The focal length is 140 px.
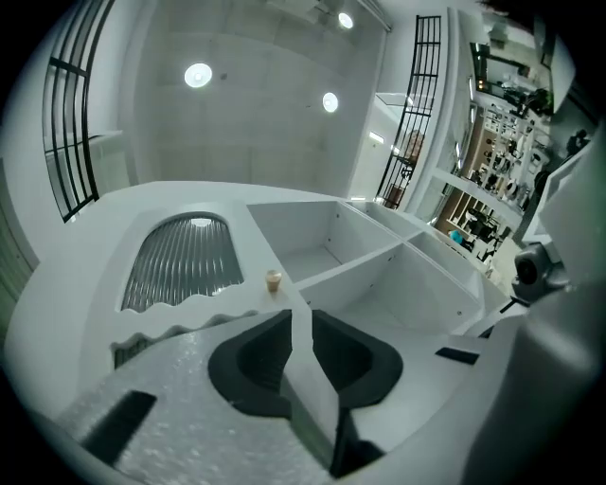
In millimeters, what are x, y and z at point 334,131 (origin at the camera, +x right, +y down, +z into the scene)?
(996, -3565, 3943)

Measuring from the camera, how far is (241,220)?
0.30 meters

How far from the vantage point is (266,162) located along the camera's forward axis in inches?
150.40

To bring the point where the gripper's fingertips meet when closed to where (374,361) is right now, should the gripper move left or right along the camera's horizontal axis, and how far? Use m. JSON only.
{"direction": "right", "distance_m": 0.022}

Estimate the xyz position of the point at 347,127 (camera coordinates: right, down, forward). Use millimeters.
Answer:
(1381, -3571, 3717)

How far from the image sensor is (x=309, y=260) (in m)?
0.62

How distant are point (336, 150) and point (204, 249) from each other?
5242 millimetres

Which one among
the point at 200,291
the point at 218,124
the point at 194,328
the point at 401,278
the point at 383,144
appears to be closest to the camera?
the point at 194,328

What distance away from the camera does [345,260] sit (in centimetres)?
62.2

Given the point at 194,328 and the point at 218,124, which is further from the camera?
the point at 218,124

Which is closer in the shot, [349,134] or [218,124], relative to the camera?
[218,124]

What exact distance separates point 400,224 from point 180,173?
471.0 cm

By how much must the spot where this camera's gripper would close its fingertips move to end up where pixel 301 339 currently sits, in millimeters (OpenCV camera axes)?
(-11, 52, 26)

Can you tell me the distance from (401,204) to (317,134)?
330.9 centimetres

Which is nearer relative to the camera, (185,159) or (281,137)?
(185,159)

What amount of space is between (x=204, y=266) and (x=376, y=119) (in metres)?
5.87

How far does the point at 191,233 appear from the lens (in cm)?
24.1

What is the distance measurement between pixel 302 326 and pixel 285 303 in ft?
0.11

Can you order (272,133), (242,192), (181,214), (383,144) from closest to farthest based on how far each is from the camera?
(181,214), (242,192), (272,133), (383,144)

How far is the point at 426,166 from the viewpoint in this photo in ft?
9.21

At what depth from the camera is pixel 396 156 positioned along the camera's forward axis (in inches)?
146.31

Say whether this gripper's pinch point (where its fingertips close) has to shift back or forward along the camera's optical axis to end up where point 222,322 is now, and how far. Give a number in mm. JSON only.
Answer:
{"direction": "forward", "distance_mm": 27}

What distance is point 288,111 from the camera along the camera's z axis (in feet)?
10.45

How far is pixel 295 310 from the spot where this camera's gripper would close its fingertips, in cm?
5.7

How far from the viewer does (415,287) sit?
373mm

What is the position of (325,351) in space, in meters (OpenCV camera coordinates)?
(0.014, 0.076, 0.083)

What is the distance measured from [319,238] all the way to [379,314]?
0.41 metres
